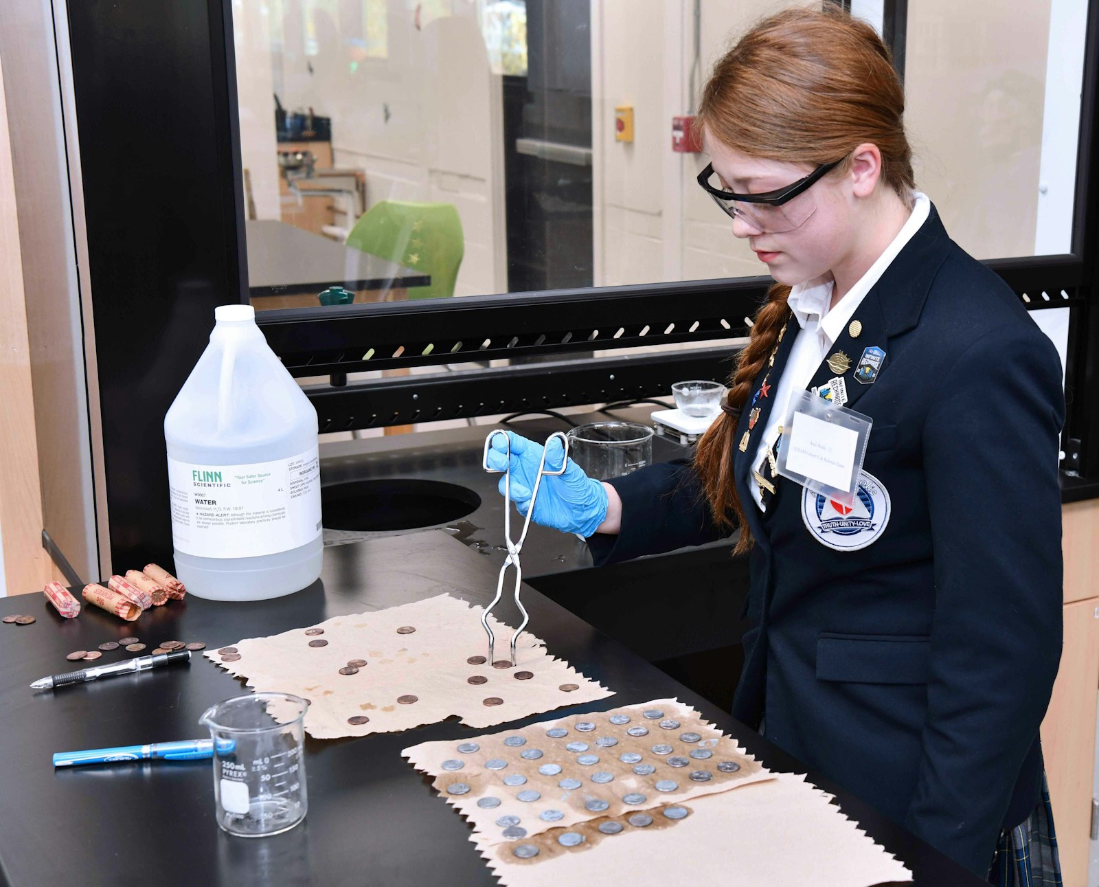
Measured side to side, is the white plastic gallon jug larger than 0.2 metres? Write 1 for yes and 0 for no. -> 0
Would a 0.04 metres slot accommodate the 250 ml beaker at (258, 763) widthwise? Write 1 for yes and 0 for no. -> 0
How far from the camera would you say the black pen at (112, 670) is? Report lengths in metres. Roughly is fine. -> I'd say 1.5 metres.
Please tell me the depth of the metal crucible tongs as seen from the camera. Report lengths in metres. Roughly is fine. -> 1.7 metres from the camera.
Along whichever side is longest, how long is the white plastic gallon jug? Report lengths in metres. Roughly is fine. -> Probably 0.3 metres.
